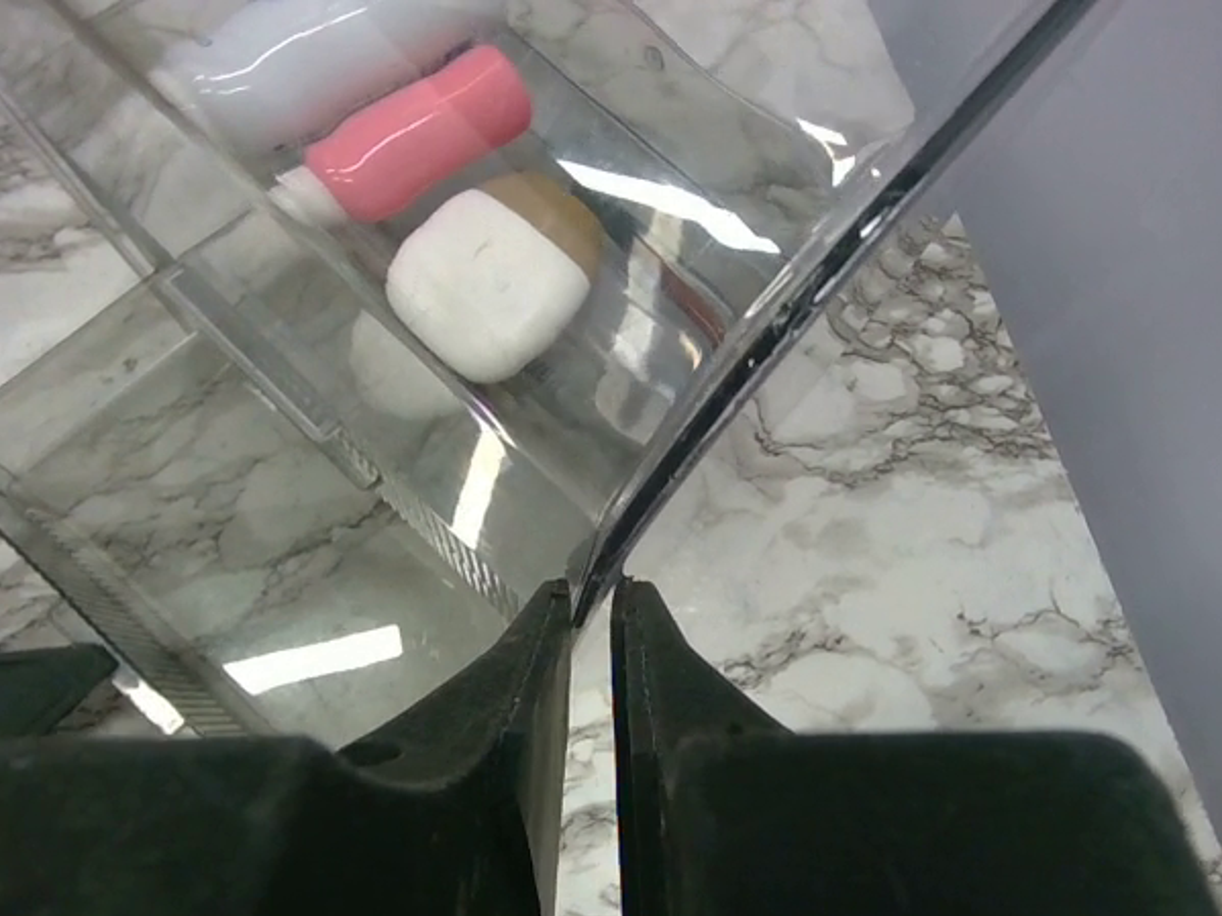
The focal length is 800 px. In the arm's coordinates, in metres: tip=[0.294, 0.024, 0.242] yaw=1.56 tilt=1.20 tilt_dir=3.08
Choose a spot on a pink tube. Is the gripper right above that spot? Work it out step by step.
Pink tube: at (421, 127)
Where the gripper would land: (569, 699)
Gap right in the picture ~ -0.055 m
Gap up in the picture ~ 0.169 m
Picture right, in the arm's axes = (cos(yaw), sin(yaw)) = (cos(1.56), sin(1.56)) = (0.011, 1.000)
Picture up, in the arm's axes = (-sin(yaw), cos(yaw)) = (-1.000, 0.011)
Move = gap right * picture right + gap up * picture up = -0.055 * (0.011, 1.000) + 0.169 * (-1.000, 0.011) = (-0.170, -0.053) m
Goal = tip + move = (0.294, 0.024) + (-0.170, -0.053) = (0.124, -0.029) m
Distance to move = sqrt((-0.170)**2 + (-0.053)**2) = 0.178 m
Lined up (within 0.02 m)? 0.178 >= 0.02, so no
